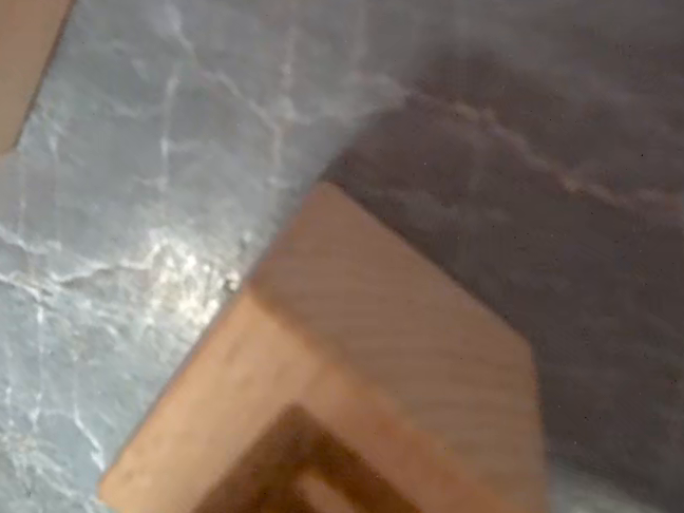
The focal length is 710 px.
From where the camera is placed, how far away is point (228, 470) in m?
0.06

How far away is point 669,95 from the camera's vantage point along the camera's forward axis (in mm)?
77

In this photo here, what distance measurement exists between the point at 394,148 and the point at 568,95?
0.057 ft

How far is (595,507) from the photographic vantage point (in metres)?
0.09

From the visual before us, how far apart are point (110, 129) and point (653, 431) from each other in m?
0.07

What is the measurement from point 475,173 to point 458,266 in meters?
0.01

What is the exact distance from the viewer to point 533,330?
0.287 feet

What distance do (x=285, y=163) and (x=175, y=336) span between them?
0.03 m

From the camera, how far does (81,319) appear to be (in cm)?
9.9

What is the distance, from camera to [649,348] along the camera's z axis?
8.6 cm

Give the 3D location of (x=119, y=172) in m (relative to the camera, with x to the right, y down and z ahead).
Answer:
(-0.029, -0.010, 0.090)

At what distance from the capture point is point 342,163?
8.4 centimetres

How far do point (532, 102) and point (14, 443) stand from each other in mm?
91

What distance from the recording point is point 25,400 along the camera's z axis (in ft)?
0.35

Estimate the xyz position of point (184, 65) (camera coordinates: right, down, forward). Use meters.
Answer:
(-0.019, -0.022, 0.083)

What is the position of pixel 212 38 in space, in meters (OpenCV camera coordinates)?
(-0.015, -0.024, 0.081)

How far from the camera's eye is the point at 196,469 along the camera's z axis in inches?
2.56
